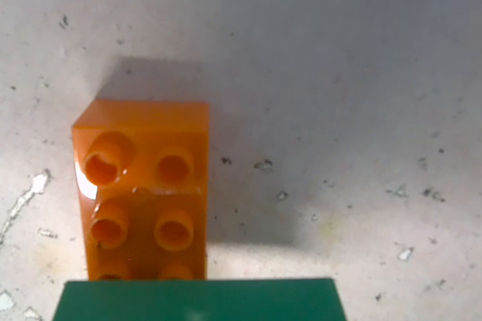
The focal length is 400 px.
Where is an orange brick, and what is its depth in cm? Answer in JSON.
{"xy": [138, 141], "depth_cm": 9.0}
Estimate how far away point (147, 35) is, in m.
0.106
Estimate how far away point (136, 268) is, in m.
0.099
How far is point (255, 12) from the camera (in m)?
0.102
